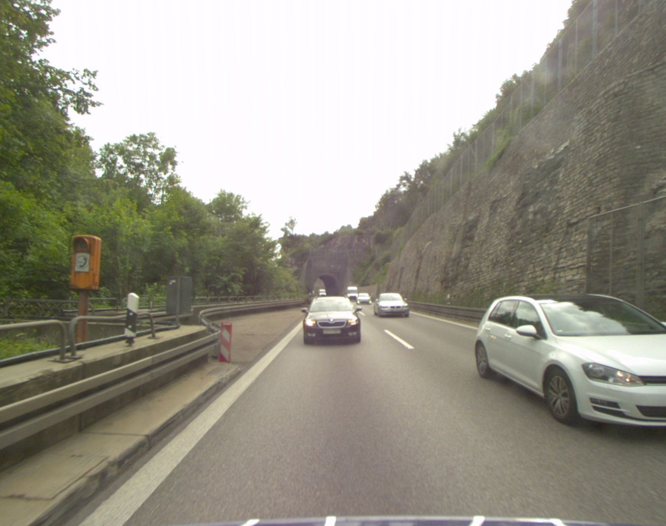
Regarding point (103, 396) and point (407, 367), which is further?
point (407, 367)

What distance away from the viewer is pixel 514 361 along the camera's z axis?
6021 millimetres

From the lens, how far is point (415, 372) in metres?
8.80

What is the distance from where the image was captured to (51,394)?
3830mm

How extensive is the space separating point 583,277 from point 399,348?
21.8 feet

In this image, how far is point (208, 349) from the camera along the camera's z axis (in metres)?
8.38

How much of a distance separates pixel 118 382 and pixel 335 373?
15.8ft

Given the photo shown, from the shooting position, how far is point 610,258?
13.5 metres

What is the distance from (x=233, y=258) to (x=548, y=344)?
107ft

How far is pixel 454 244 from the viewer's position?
32.1 m

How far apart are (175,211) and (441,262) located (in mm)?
19434

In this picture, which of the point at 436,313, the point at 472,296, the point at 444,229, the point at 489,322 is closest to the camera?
the point at 489,322

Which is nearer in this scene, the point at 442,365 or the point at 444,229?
the point at 442,365

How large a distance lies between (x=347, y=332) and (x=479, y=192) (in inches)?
809

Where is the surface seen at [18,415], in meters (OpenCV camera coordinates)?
(-2.52, 1.23, 3.42)

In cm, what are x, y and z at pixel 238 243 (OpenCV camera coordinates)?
(-770, -153, 3592)

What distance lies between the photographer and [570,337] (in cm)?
663

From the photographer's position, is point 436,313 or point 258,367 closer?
point 258,367

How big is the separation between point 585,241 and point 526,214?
6173 mm

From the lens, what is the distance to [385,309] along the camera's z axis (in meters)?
27.8

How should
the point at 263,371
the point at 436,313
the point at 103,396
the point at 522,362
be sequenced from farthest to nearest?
1. the point at 436,313
2. the point at 263,371
3. the point at 522,362
4. the point at 103,396

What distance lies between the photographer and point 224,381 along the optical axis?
756cm

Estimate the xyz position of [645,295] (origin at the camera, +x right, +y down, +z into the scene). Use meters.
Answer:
(7.46, 0.82, 10.45)
